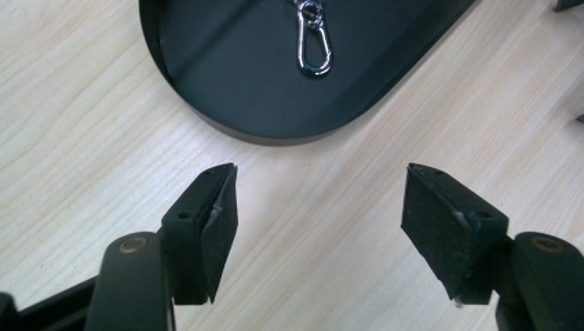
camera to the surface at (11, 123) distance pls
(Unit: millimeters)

I'd estimate 172 mm.

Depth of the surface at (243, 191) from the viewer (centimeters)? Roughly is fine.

It's about 19 cm away.

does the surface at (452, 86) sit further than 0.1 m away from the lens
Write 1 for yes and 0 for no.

1

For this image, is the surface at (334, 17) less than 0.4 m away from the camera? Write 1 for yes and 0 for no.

1

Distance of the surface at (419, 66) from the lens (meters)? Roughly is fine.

Its depth is about 0.21 m.

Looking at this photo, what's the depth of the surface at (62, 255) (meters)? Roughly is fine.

0.17 m, roughly.

